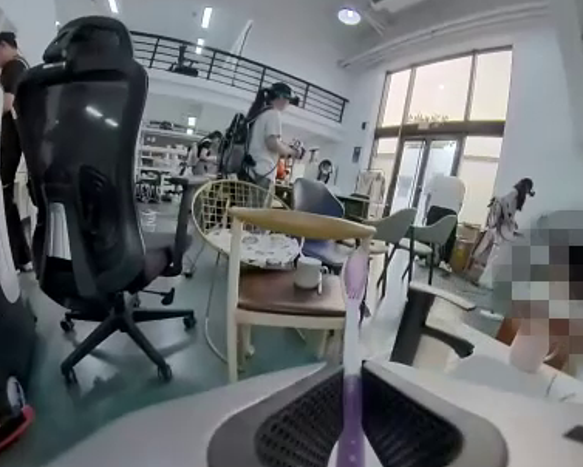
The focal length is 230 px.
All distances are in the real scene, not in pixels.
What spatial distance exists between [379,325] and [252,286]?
100.1 cm

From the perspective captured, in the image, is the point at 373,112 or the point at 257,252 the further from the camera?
the point at 373,112

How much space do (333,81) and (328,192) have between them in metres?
6.200

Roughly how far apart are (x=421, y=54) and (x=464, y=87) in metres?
1.529

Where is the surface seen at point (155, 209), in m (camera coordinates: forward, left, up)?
(4.244, 2.531, 0.451)

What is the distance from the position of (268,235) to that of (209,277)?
0.819 meters

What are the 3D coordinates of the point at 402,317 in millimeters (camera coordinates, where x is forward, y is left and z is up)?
(322, -170, -133)

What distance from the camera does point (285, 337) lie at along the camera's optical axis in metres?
1.184

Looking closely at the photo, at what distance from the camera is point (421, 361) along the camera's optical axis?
0.330 meters

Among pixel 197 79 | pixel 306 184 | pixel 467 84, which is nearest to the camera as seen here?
pixel 306 184

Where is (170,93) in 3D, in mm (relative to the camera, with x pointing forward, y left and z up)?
(4678, 2736, 3011)

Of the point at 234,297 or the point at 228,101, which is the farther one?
the point at 228,101

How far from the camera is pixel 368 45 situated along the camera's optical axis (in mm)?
5386

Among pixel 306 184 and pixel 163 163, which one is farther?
pixel 163 163

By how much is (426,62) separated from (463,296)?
5.578m

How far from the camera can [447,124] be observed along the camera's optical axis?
3.970 metres

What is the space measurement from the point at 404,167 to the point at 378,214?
1.309 m

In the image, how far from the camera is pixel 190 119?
6015 mm

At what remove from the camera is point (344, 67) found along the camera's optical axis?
6025 millimetres

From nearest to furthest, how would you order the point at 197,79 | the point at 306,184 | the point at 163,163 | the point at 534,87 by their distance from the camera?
1. the point at 306,184
2. the point at 534,87
3. the point at 197,79
4. the point at 163,163

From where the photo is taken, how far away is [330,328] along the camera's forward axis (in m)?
0.656

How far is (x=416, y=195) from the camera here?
4686 mm

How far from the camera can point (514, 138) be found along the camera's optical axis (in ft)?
8.425
